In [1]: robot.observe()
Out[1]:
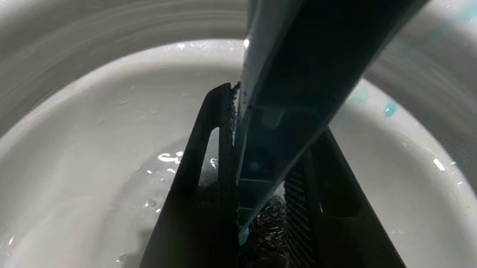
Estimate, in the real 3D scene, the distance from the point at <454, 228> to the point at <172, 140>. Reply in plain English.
About 162 millimeters apart.
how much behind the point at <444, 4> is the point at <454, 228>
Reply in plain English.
56 millimeters.
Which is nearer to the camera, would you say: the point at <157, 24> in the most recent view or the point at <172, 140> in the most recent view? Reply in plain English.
The point at <157, 24> in the most recent view is closest.
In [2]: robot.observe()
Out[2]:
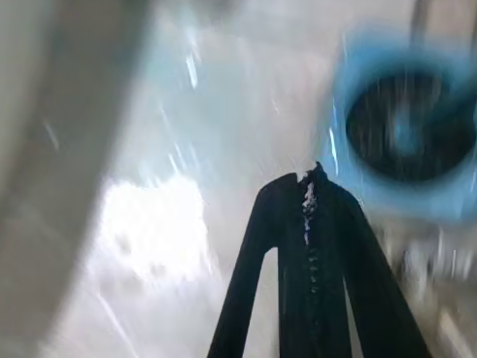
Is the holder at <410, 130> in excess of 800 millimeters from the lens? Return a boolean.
false
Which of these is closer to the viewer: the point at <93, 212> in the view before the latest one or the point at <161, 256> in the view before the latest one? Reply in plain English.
I'd say the point at <161, 256> in the view before the latest one.
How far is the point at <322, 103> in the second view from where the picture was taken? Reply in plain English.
531 millimeters, roughly.
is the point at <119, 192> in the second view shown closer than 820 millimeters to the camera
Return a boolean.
true
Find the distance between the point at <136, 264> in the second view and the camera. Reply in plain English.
It's about 520 millimeters away.
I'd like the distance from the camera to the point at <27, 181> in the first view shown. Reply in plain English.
That's 192 millimeters.
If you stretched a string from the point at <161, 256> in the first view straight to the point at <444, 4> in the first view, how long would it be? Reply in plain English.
Best guess: 142 millimeters.
